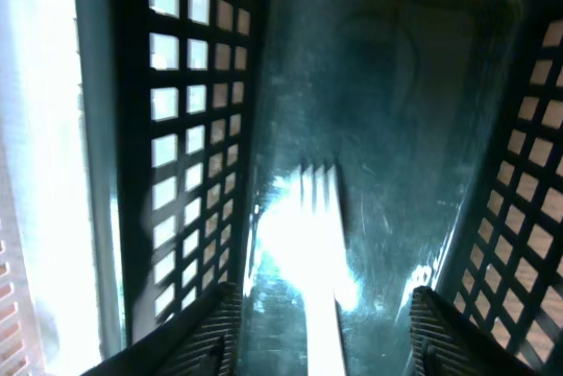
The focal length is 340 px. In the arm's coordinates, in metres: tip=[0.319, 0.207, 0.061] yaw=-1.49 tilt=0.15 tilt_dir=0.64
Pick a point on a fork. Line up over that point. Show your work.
Fork: pixel (318, 218)
Where the gripper would land: (335, 216)
Offset right in the image ≈ -0.008 m
Offset up in the image ≈ -0.001 m
Image right, in the arm's axes = (cos(yaw), sin(yaw)) = (cos(-1.49), sin(-1.49)) = (0.081, -0.997)
Image up, in the arm's axes = (-sin(yaw), cos(yaw)) = (0.997, 0.081)
Move = offset right × image right + offset up × image up = -0.008 × (0.081, -0.997) + (-0.001) × (0.997, 0.081) = (-0.002, 0.008) m
Target = tip + move = (0.319, 0.207) + (-0.002, 0.008) = (0.317, 0.215) m
Length of the move = √((-0.002)² + 0.008²) = 0.008 m
Lined up before moving (within 0.02 m)? 0.008 < 0.02, so yes
